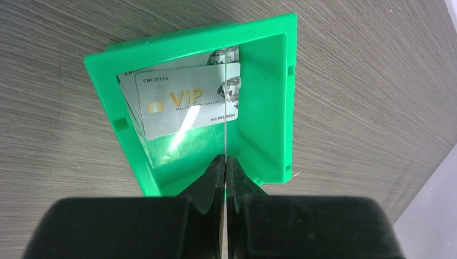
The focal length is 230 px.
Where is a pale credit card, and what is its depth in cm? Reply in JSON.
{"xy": [181, 94], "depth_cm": 18.6}
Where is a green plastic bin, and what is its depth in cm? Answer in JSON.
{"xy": [259, 131], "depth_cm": 21.8}
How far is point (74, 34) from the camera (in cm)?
15.6
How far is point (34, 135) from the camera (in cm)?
17.1
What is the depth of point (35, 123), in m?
0.168
